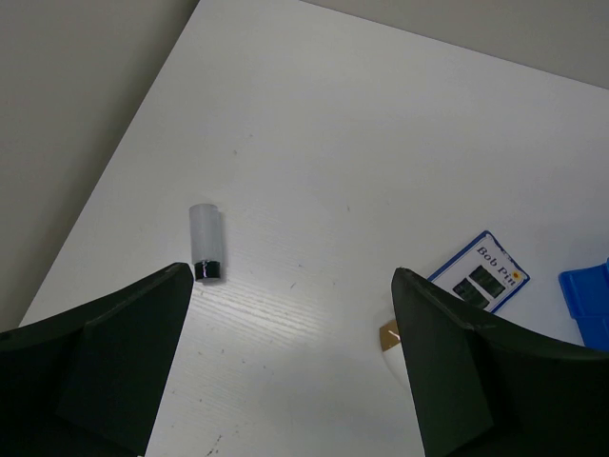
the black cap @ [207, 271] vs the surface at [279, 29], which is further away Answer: The surface at [279, 29].
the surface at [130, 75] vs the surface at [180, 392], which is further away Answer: The surface at [130, 75].
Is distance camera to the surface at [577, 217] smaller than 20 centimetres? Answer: Nope.
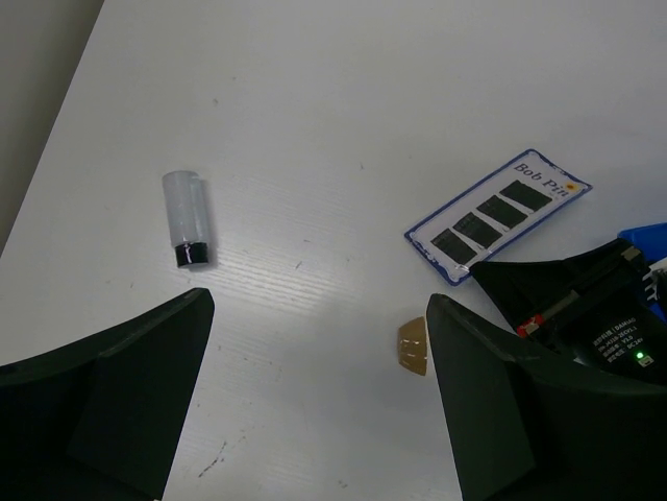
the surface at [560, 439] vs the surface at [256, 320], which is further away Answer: The surface at [256, 320].
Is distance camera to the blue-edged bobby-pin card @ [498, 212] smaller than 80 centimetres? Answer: Yep.
